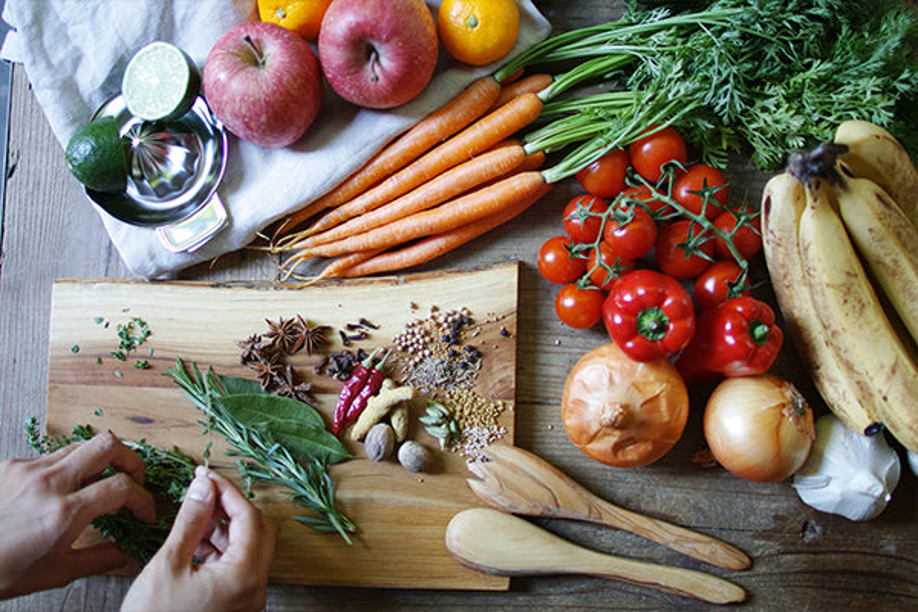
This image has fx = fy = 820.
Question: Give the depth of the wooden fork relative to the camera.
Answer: around 58.4 cm

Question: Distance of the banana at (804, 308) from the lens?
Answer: around 56.3 cm

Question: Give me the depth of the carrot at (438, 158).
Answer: around 60.5 cm

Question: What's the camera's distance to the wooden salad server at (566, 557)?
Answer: around 57.7 cm

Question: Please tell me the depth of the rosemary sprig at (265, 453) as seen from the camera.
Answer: around 58.2 cm

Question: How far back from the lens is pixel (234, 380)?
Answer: around 59.9 cm

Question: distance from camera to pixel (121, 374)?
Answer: around 60.6 cm

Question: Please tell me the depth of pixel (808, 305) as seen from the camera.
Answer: around 56.0 cm

